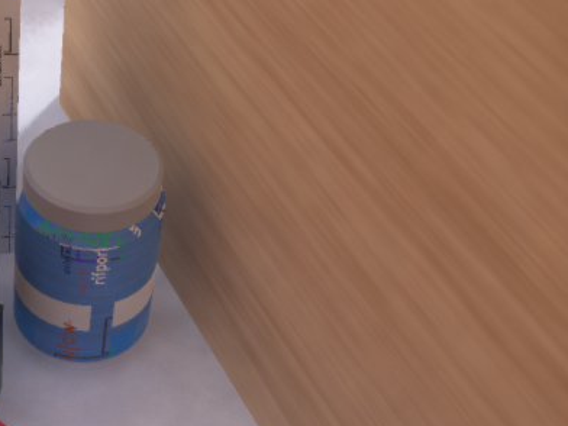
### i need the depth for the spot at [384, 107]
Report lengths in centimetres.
37.1

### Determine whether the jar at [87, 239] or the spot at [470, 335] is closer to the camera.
spot at [470, 335]

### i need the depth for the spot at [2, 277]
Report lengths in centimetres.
55.4

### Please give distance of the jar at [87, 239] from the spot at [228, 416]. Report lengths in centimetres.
11.3

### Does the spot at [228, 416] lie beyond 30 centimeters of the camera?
Yep.

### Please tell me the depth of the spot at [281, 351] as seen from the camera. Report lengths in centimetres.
47.9

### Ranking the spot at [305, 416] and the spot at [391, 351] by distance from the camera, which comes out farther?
spot at [305, 416]

